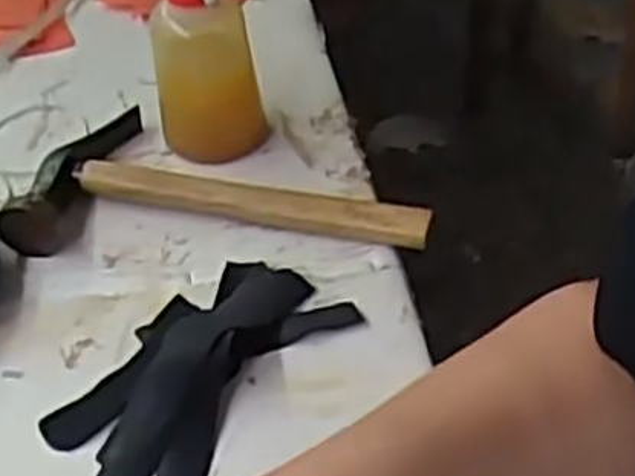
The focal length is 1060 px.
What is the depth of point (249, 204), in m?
0.618
